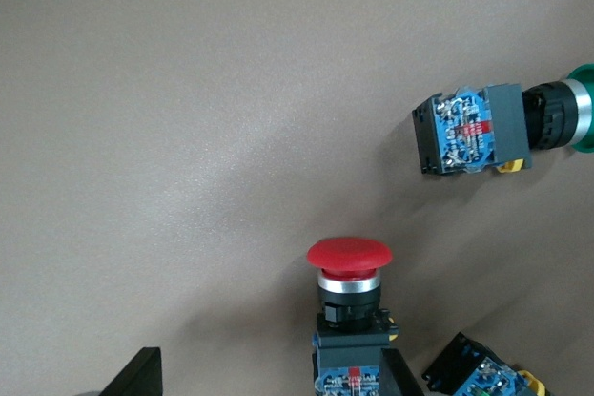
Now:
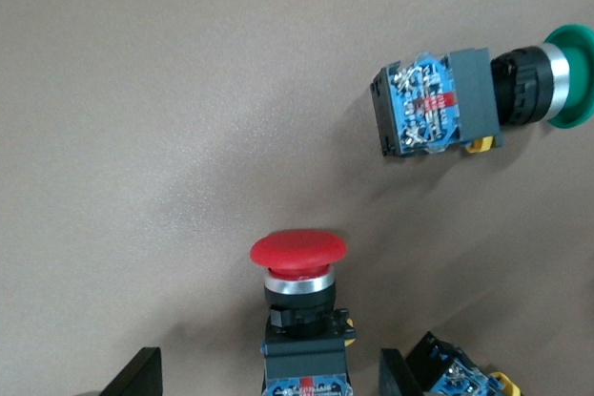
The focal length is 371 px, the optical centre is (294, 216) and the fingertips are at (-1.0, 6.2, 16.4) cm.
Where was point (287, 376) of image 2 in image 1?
[337, 366]
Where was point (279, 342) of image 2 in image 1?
[330, 336]
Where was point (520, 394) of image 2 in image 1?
[545, 390]
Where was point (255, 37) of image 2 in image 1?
[311, 67]
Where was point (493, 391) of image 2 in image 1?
[520, 386]
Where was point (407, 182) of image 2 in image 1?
[443, 197]
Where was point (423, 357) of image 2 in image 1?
[456, 354]
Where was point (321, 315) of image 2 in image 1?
[369, 312]
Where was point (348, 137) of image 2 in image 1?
[391, 156]
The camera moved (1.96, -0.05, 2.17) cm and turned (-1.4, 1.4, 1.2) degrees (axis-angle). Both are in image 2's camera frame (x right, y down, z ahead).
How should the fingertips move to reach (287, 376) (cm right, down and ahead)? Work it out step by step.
Same point in image 1: (337, 366)
Lens distortion: small
Without the rotation = (337, 366) rotated by (1.4, -1.4, -1.2) degrees = (330, 354)
Parallax in x = 330 - 287 = 43 px
Pixels from centre = 330 - 294 = 36 px
Depth = (focal length * move right - pixels from centre * move ahead) / parallax = (371 * 1.96 - 36 * 2.17) / 43 = (727.16 - 78.12) / 43 = 649.04 / 43 = 15.1 cm
Right of the camera = (x - centre x) * depth / focal length = (287 - 294) * 15.1 / 371 = -0.3 cm
Down from the camera = (y - centre y) * depth / focal length = (376 - 216) * 15.1 / 371 = 6.5 cm
From the fingertips = (right, down, depth) - fingertips = (-0.3, 6.5, 15.1) - (-1.0, 6.2, 16.4) = (0.7, 0.3, -1.3) cm
Would the fingertips close on that exact spot? yes
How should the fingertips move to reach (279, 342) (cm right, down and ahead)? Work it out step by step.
Same point in image 1: (330, 336)
Lens distortion: small
Without the rotation = (330, 336) rotated by (1.4, -1.4, -1.2) degrees = (323, 325)
Parallax in x = 323 - 279 = 44 px
Pixels from centre = 323 - 294 = 29 px
Depth = (focal length * move right - pixels from centre * move ahead) / parallax = (371 * 1.96 - 29 * 2.17) / 44 = (727.16 - 62.93) / 44 = 664.23 / 44 = 15.1 cm
Right of the camera = (x - centre x) * depth / focal length = (279 - 294) * 15.1 / 371 = -0.6 cm
Down from the camera = (y - centre y) * depth / focal length = (342 - 216) * 15.1 / 371 = 5.1 cm
From the fingertips = (right, down, depth) - fingertips = (-0.6, 5.1, 15.1) - (-1.0, 6.2, 16.4) = (0.4, -1.1, -1.3) cm
Would the fingertips close on that exact spot? maybe
